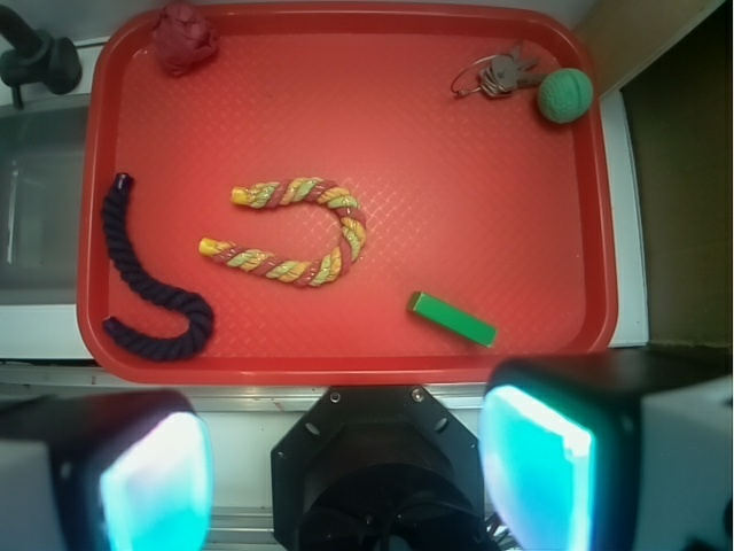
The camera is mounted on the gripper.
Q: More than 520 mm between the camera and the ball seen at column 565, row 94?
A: No
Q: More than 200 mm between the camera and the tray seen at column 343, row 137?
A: Yes
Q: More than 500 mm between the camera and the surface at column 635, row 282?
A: No
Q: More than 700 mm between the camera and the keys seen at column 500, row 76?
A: No
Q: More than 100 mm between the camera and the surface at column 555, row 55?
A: Yes
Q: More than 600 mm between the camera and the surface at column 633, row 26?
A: No
